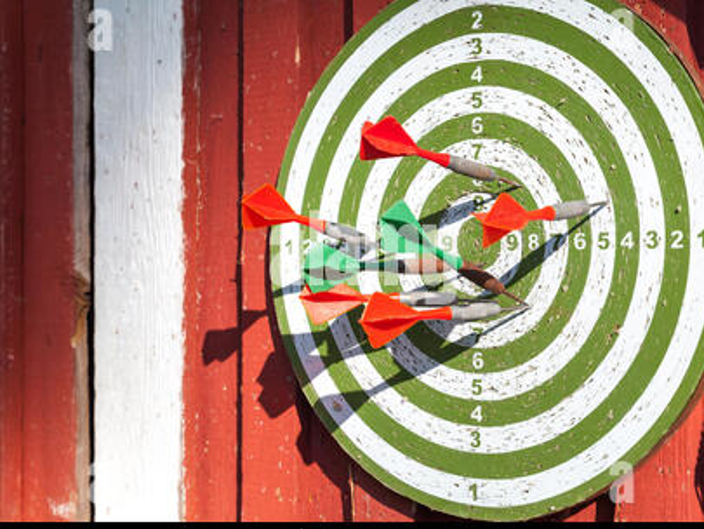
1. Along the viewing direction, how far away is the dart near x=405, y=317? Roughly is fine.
33 inches
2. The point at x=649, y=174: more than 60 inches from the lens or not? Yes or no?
No
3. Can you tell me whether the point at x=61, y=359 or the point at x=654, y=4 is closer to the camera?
The point at x=654, y=4
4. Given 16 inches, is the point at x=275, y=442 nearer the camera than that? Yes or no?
No
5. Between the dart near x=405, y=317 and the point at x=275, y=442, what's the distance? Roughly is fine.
10 inches
